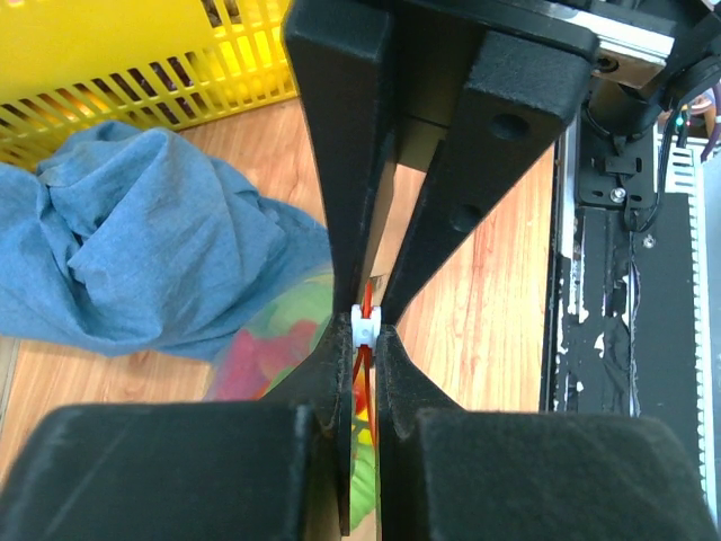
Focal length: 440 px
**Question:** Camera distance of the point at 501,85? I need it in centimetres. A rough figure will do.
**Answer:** Around 8 cm.

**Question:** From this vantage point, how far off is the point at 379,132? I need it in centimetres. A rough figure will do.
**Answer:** Around 10 cm.

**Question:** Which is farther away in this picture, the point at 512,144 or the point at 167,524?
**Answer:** The point at 512,144.

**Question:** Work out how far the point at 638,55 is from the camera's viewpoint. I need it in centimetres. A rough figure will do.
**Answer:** Around 9 cm.

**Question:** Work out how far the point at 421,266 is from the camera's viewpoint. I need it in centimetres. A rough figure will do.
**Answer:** Around 13 cm.

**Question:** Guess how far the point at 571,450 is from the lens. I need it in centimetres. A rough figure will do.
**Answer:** Around 3 cm.

